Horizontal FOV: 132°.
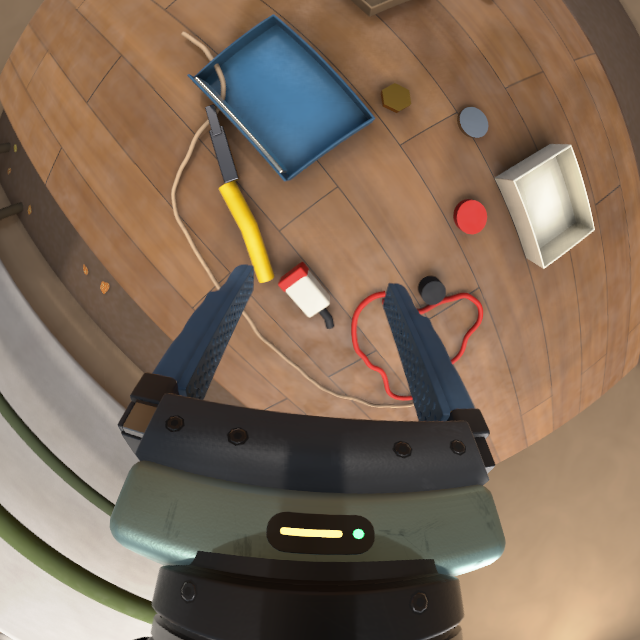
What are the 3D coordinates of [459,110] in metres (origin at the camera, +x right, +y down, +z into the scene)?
(0.167, -0.250, 0.236)

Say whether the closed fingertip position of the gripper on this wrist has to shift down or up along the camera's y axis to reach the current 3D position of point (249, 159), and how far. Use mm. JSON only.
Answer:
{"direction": "up", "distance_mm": 169}

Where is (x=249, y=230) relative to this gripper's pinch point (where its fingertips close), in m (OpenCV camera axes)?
(-0.083, -0.085, 0.142)

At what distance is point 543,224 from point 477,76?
22.1 centimetres

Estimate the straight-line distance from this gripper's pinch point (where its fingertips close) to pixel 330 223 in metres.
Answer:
0.18

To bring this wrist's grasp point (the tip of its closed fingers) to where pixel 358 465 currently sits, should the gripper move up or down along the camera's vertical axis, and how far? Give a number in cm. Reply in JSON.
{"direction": "down", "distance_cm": 5.1}

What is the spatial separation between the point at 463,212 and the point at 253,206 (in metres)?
0.26

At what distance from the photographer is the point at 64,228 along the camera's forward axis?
106.4 cm

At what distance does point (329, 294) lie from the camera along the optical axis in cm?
37.0

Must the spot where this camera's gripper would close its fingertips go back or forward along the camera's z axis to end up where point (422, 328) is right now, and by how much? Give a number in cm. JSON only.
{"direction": "back", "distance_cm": 4.5}

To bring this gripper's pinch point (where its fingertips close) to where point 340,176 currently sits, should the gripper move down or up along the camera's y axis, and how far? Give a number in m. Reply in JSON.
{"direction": "up", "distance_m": 0.145}

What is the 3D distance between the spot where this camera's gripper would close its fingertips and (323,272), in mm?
192

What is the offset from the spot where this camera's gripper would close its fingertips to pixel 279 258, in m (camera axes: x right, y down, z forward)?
(-0.052, -0.058, 0.180)

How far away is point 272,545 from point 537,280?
1.537 feet

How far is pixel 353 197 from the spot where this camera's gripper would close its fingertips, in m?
0.19

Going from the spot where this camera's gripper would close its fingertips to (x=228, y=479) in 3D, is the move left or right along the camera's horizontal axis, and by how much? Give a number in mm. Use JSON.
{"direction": "left", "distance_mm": 18}

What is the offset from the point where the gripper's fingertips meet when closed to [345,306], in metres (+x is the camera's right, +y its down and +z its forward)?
(0.034, 0.002, 0.210)

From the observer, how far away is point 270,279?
1.117 ft

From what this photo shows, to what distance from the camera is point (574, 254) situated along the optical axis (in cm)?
30.7

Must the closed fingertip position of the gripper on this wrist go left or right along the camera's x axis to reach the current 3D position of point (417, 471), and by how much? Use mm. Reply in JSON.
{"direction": "right", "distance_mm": 21}
